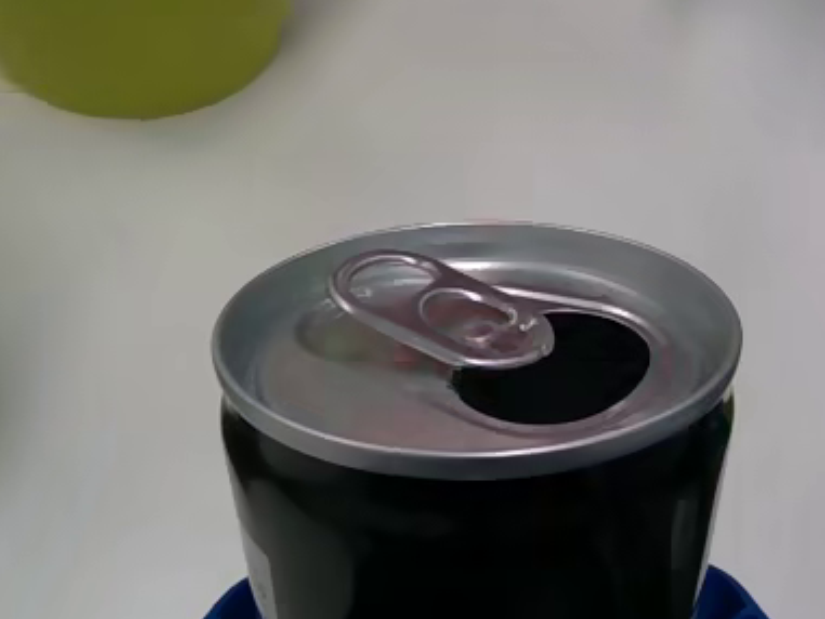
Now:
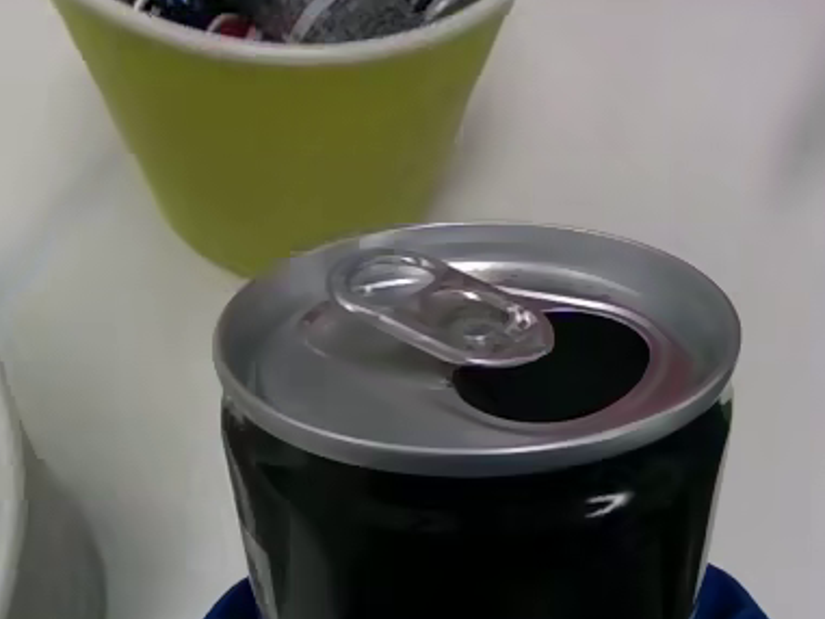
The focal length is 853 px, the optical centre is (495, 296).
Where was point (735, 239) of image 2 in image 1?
[626, 66]
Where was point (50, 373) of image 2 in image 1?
out of view
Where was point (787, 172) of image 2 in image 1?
[672, 11]
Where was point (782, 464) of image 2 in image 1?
[705, 264]
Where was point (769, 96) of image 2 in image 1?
out of view
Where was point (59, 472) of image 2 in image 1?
out of view
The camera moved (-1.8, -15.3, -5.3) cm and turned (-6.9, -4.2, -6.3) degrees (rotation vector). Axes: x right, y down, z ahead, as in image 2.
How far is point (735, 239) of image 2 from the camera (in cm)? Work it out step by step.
Match in image 1: (626, 66)
Lens distortion: small
With the camera's turn undone = (626, 66) rotated by (6.9, 4.2, 6.3) degrees = (729, -32)
Shift in y = -32 - 239 = -271 px
Pixels from centre = -32 - 296 = -328 px
Depth = (focal length * move down - pixels from centre * move ahead) / shift = (853 * (-15.3) - (-328) * (-5.3)) / (-271) = (-13050.9 - 1738.4) / (-271) = -14789.3 / (-271) = 54.6 cm
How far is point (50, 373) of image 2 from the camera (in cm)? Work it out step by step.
Match in image 1: out of view, so can't triangulate
Depth by eye: about 42.8 cm
